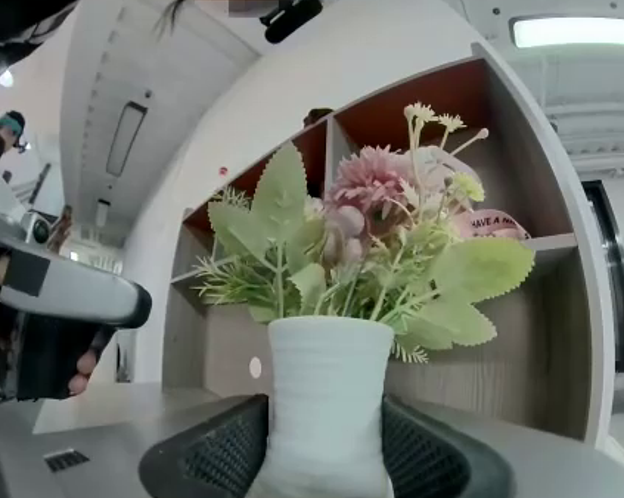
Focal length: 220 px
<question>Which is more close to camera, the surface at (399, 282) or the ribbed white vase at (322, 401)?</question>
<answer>ribbed white vase at (322, 401)</answer>
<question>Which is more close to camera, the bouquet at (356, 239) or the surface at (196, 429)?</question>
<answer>surface at (196, 429)</answer>
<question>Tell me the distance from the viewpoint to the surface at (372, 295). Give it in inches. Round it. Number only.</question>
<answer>4</answer>
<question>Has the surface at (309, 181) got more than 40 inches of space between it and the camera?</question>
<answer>no</answer>
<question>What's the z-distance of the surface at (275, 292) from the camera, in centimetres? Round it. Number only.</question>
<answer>11</answer>
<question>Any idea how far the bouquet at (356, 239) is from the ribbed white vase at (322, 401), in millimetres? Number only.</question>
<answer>73</answer>
